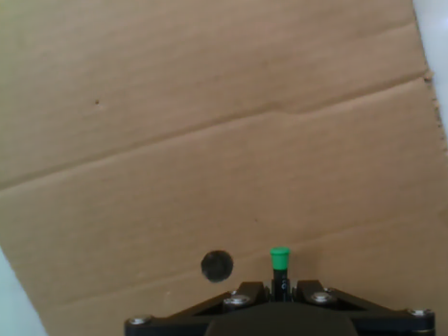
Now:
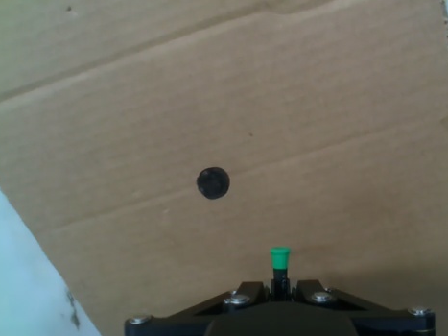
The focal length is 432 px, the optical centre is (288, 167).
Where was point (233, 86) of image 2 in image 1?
[242, 176]
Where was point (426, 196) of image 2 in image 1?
[425, 286]
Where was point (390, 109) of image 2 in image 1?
[390, 202]
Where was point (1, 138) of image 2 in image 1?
[16, 217]
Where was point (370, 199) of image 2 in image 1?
[371, 287]
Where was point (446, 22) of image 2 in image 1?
[439, 126]
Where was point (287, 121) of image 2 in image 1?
[291, 209]
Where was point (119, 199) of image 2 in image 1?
[124, 279]
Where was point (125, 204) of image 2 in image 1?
[129, 284]
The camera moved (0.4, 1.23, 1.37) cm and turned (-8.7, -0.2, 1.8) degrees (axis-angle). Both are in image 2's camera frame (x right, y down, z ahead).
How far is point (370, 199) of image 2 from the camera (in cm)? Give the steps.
Match in image 1: (371, 287)
Lens distortion: small
Without the rotation = (371, 287) rotated by (8.7, 0.2, -1.8) degrees = (373, 216)
Shift in y = 216 - 199 = 17 px
Pixels from centre = 216 - 167 = 49 px
Depth = (focal length · move down - pixels from centre · move ahead) / shift = (432 · 1.23 - 49 · 1.37) / 17 = (531.36 - 67.13) / 17 = 464.23 / 17 = 27.3 cm
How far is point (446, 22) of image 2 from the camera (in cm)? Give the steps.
Match in image 1: (439, 126)
Lens distortion: small
Without the rotation = (439, 126) rotated by (8.7, 0.2, -1.8) degrees = (442, 53)
Shift in y = 53 - 22 = 31 px
Pixels from centre = 53 - 167 = -114 px
Depth = (focal length · move down - pixels from centre · move ahead) / shift = (432 · 1.23 - (-114) · 1.37) / 31 = (531.36 - (-156.18)) / 31 = 687.54 / 31 = 22.2 cm
